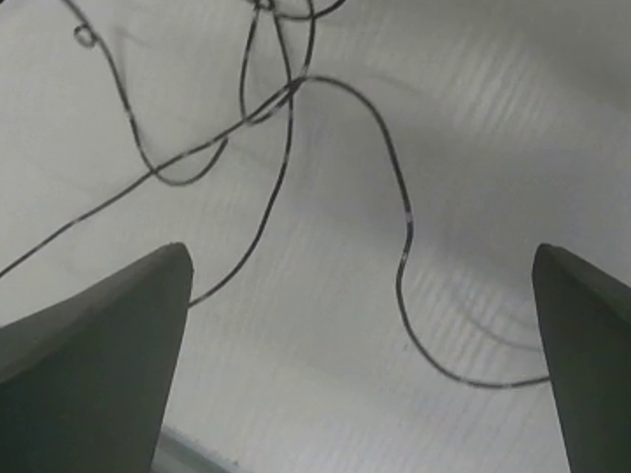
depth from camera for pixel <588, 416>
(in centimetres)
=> 11.4 cm, roughly.
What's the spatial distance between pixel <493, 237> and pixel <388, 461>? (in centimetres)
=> The distance is about 8.8 cm.
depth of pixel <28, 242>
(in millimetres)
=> Roughly 270 mm.
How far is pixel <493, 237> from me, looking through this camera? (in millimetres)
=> Pixel <493, 237> sits about 210 mm away.
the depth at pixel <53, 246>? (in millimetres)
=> It's roughly 267 mm from the lens.
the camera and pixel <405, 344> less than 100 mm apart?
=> no
